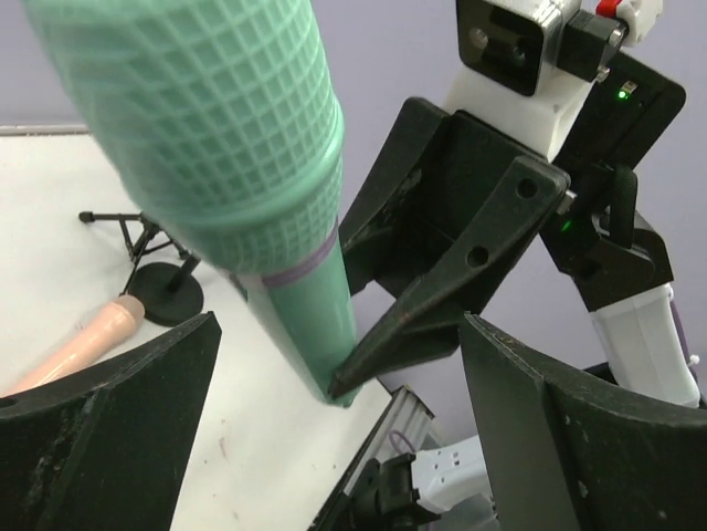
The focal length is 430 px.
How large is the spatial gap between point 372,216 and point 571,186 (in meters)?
0.143

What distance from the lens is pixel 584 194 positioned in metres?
0.261

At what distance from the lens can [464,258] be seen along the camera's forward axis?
6.85 inches

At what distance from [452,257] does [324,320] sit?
64 millimetres

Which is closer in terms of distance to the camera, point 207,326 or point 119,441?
point 119,441

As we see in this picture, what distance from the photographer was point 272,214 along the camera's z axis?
0.268 feet

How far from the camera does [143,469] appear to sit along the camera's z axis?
0.098 m

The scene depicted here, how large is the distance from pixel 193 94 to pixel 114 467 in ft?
0.244

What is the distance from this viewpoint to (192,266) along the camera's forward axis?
1.975 feet

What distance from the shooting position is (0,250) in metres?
0.525

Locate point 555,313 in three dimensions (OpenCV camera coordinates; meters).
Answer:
(0.331, 0.071, 0.718)

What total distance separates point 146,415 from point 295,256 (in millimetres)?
51

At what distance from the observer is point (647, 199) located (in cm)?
61.1

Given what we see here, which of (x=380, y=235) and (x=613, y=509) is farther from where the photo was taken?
(x=380, y=235)

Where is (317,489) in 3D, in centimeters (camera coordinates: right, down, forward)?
(-5.6, 31.4, 61.9)

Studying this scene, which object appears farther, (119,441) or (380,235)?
(380,235)

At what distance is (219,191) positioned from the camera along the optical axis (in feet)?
0.243
